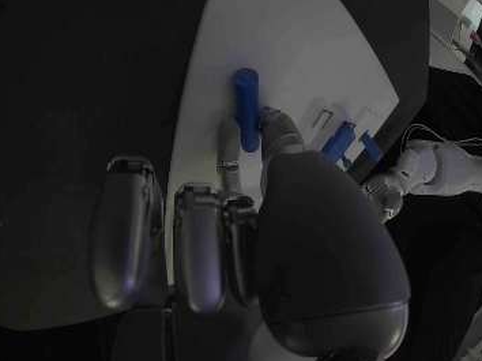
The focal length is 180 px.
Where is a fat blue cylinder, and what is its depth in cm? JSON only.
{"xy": [245, 82], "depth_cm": 10.0}
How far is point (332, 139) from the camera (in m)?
0.195
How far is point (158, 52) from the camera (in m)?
0.075
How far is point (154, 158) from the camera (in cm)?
11.3
